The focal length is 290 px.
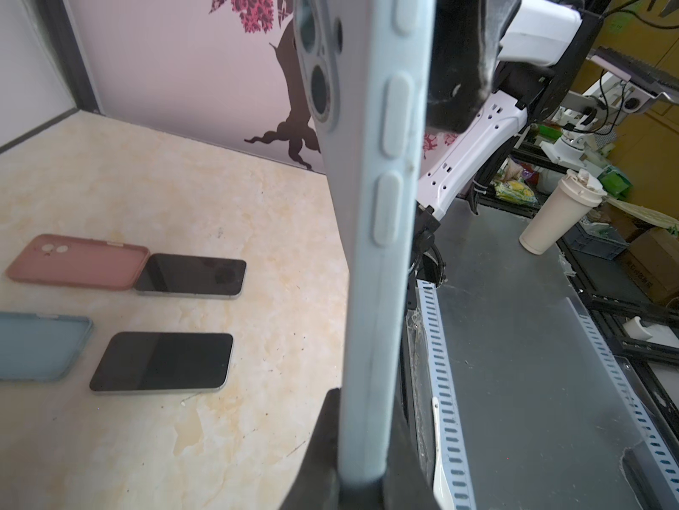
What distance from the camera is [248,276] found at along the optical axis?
19.32 inches

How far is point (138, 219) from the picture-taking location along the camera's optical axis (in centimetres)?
51.6

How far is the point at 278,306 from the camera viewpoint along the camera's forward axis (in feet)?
1.528

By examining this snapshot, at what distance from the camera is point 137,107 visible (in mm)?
735

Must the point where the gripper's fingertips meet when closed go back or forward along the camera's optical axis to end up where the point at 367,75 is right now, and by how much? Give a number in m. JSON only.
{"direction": "back", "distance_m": 0.054}

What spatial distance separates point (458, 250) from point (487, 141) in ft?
0.938

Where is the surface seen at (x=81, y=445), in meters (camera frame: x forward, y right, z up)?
(0.318, -0.265, -0.183)

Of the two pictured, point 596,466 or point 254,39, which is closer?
point 596,466

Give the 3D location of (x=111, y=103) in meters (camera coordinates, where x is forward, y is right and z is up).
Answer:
(0.736, -0.574, 0.358)

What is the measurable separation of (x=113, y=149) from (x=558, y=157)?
4.797 feet

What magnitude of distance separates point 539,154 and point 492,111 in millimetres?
991

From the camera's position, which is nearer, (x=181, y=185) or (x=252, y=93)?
(x=181, y=185)

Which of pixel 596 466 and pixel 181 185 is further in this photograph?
pixel 181 185

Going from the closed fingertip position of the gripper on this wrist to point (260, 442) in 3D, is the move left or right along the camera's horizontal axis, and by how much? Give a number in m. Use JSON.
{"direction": "left", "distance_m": 0.096}

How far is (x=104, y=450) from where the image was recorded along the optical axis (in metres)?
0.319

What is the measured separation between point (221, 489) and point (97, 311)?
272 mm

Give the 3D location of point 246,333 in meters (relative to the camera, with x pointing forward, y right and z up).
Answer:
(0.427, -0.133, -0.105)

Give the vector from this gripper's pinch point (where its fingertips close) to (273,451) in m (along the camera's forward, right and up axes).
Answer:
(0.251, -0.080, -0.166)

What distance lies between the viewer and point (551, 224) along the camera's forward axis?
0.645m

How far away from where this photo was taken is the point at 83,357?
36.9 cm

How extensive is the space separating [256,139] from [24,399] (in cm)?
62.0

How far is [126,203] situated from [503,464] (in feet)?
2.338

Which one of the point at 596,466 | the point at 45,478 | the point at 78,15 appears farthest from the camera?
the point at 78,15

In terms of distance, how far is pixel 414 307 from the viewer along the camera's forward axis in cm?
51.4

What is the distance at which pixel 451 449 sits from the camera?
38.1 cm

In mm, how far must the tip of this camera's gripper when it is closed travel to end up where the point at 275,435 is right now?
314

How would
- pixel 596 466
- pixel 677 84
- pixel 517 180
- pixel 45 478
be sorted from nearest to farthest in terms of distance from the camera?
pixel 45 478
pixel 596 466
pixel 677 84
pixel 517 180
